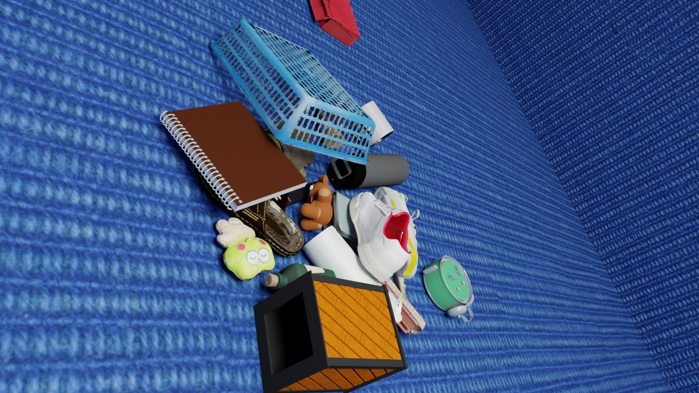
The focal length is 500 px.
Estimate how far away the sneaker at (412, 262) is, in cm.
116.6
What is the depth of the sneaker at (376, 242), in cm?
98.5
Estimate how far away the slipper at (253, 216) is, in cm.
88.0
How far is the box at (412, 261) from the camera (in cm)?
105.5
